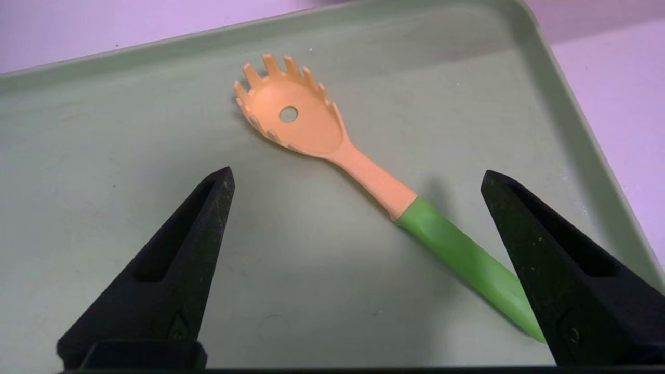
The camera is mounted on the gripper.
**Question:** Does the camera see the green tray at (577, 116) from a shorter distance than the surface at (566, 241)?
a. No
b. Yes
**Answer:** a.

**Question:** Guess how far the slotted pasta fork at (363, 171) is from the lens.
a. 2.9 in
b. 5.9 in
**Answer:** b.

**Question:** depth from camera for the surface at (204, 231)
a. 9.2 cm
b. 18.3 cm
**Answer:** a.

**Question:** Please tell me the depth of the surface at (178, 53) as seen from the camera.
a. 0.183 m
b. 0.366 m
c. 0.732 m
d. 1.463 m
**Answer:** a.

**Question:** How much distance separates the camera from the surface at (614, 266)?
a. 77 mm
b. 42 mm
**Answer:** a.

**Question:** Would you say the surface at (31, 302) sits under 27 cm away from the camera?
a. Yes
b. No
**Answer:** a.

